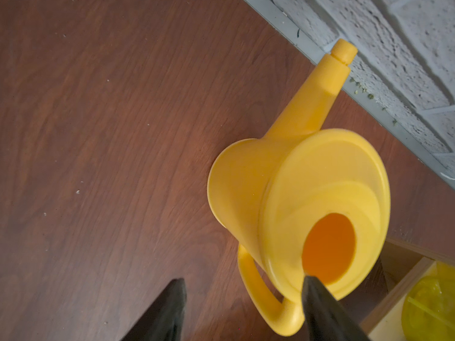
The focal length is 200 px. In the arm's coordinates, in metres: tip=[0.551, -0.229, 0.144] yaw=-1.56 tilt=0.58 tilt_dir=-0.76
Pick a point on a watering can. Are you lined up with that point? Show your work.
Watering can: pixel (306, 202)
Going straight down, the gripper lands at: (194, 214)
Offset right in the image ≈ 0.030 m
Offset up in the image ≈ 0.035 m
Image right, in the arm's axes = (cos(yaw), sin(yaw)) = (cos(-1.56), sin(-1.56)) = (0.011, -1.000)
Image up, in the arm's axes = (-sin(yaw), cos(yaw)) = (1.000, 0.011)
Move = offset right * image right + offset up * image up = 0.030 * (0.011, -1.000) + 0.035 * (1.000, 0.011) = (0.035, -0.030) m
Target = tip + move = (0.551, -0.229) + (0.035, -0.030) = (0.586, -0.259) m
Distance to move = sqrt(0.035^2 + (-0.030)^2) = 0.046 m
Lined up (within 0.02 m)? 0.046 >= 0.02, so no
